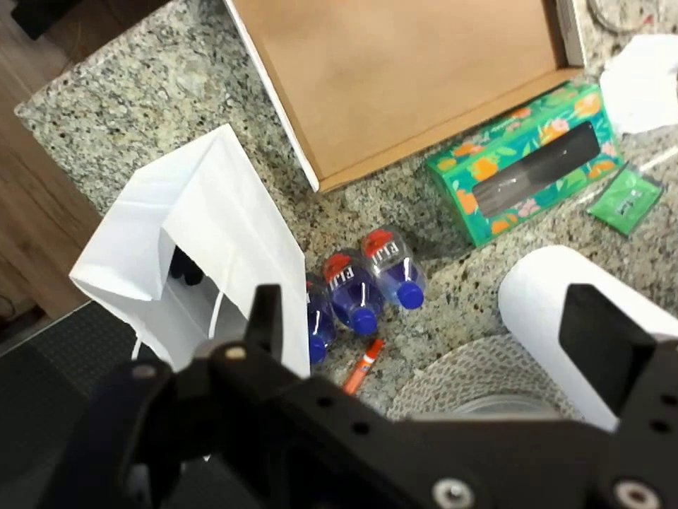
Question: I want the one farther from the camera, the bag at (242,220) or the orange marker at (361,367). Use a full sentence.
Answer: Of the bag at (242,220) and the orange marker at (361,367), the one farther from the camera is the orange marker.

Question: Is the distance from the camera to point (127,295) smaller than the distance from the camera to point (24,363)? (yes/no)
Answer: yes

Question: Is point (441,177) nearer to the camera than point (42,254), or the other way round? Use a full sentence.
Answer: Looking at point (42,254) and point (441,177), the camera sits closer to point (441,177).

